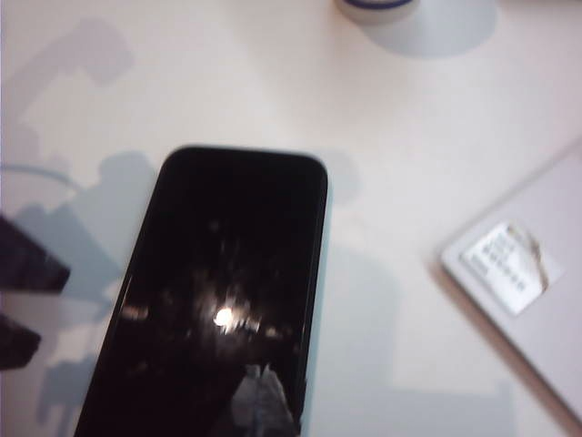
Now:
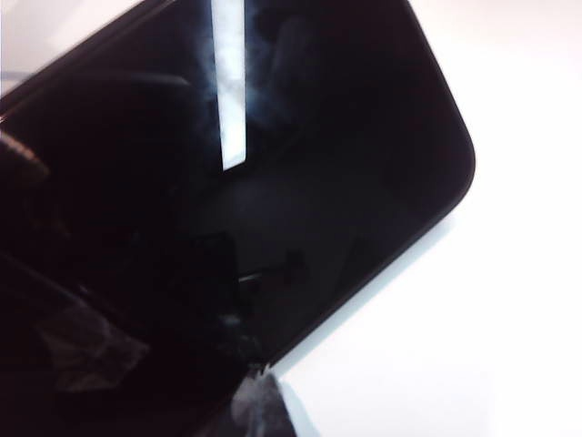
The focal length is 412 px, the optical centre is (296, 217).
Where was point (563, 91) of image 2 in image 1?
[384, 150]
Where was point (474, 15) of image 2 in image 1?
[331, 105]
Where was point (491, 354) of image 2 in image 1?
[340, 314]
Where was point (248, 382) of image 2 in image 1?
on the gripper
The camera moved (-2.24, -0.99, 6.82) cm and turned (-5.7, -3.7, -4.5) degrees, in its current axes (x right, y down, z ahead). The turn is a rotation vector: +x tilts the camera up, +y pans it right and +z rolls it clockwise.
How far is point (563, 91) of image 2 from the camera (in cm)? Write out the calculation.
In image 1: (384, 150)
Lens distortion: small
Without the rotation = (384, 150) rotated by (5.7, 3.7, 4.5) degrees = (421, 114)
Disparity in x = 421 − 563 = -142 px
Pixels from centre = 421 − 296 = 125 px
Depth = (focal length × move right − pixels from centre × move ahead) ÷ disparity = (412 × (-2.24) − 125 × 6.82) ÷ (-142) = (-922.88 − 852.5) ÷ (-142) = -1775.38 ÷ (-142) = 12.5 cm
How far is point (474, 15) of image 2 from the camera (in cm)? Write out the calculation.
In image 1: (331, 105)
Lens distortion: small
Without the rotation = (331, 105) rotated by (5.7, 3.7, 4.5) degrees = (370, 63)
Disparity in x = 370 − 474 = -104 px
Pixels from centre = 370 − 296 = 74 px
Depth = (focal length × move right − pixels from centre × move ahead) ÷ disparity = (412 × (-2.24) − 74 × 6.82) ÷ (-104) = (-922.88 − 504.68) ÷ (-104) = -1427.56 ÷ (-104) = 13.7 cm
